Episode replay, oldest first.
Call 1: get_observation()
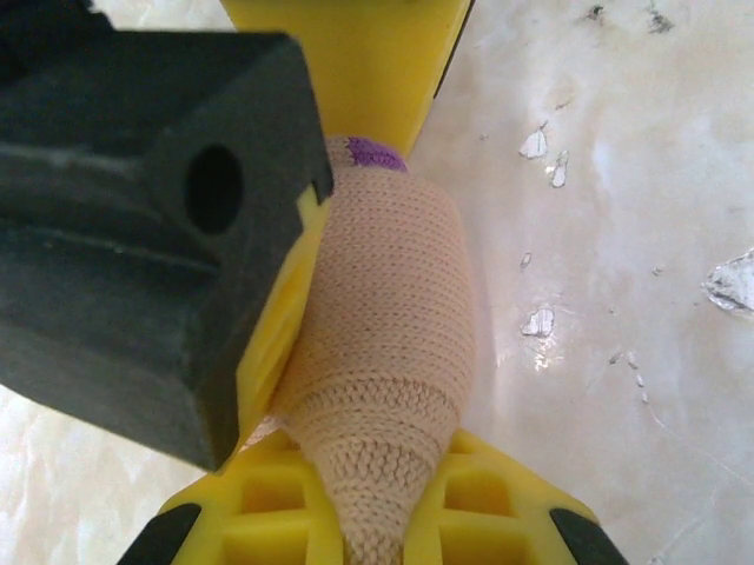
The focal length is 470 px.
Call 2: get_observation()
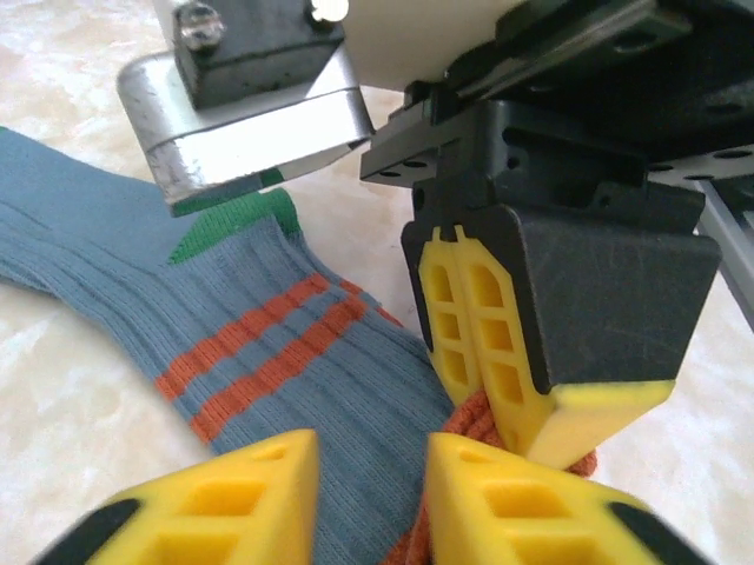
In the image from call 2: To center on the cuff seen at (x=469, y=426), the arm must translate right.
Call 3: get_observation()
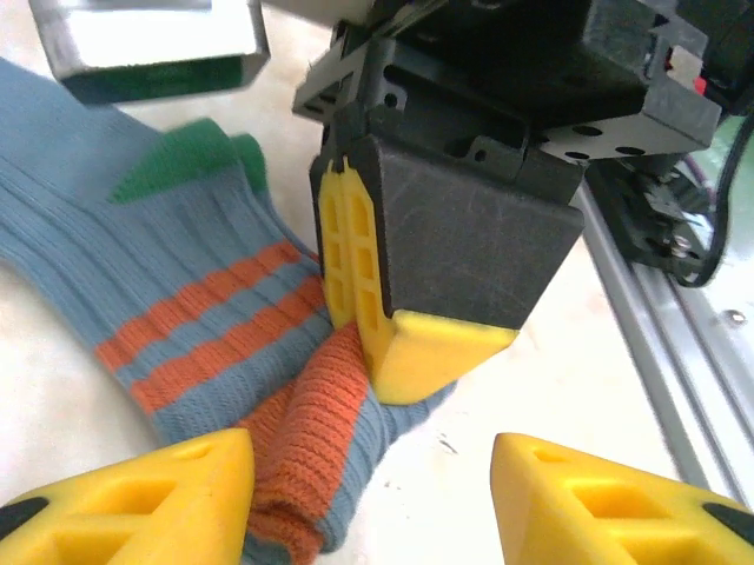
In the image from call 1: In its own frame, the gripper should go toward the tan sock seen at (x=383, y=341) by 0.1 inches right and 1.3 inches up.
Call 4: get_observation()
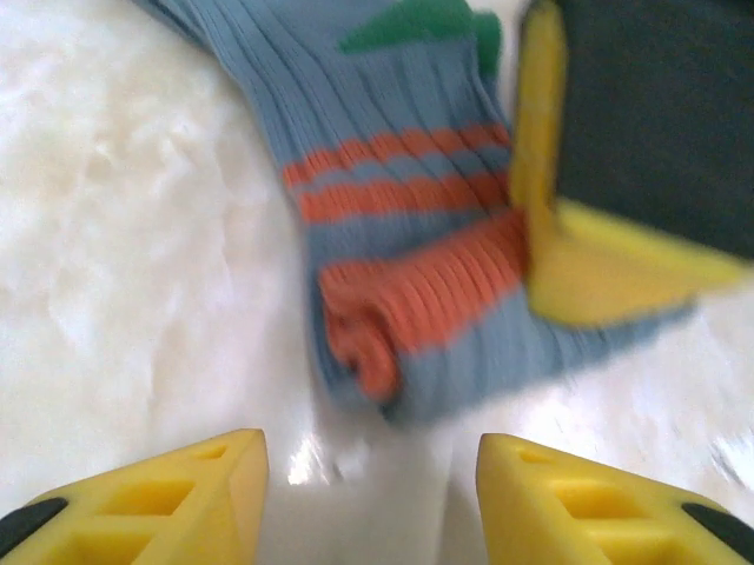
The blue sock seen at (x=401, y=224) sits 4.4 inches from the camera.
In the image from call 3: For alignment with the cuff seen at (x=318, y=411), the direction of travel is left.
